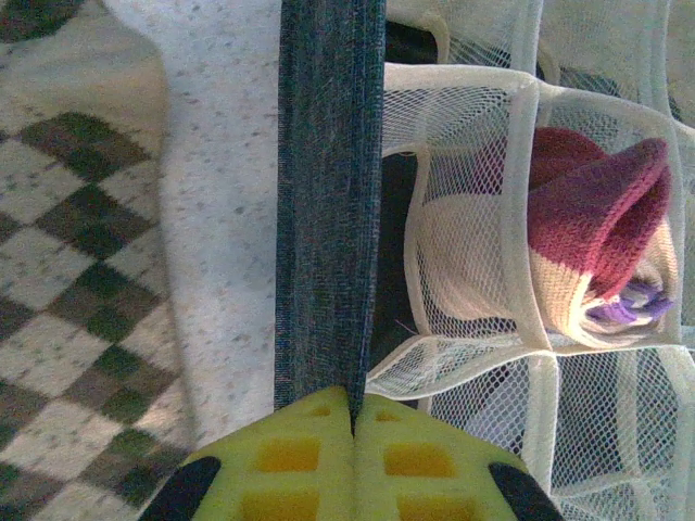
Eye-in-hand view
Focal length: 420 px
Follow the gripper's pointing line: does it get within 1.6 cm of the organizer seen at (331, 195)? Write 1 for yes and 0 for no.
0
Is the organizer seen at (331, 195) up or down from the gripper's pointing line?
up
